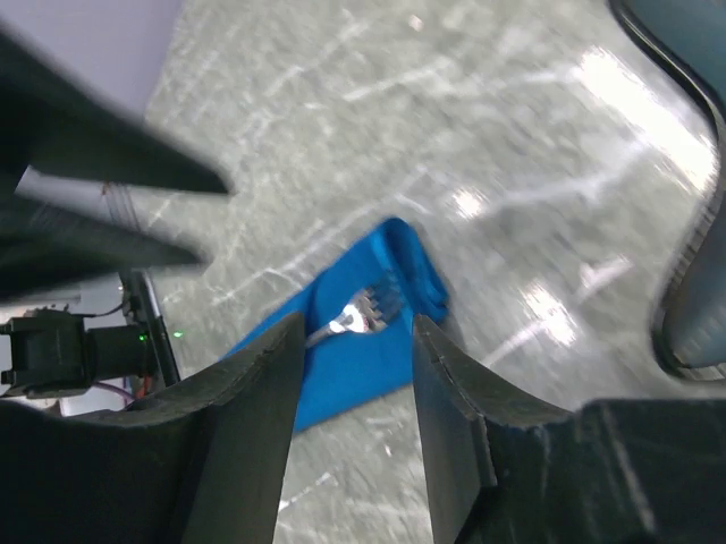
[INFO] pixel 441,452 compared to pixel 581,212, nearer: pixel 441,452
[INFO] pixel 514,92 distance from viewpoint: 21.6 cm
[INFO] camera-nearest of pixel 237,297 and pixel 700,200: pixel 700,200
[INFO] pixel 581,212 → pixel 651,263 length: 3.5 cm
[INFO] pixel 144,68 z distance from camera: 56.1 cm
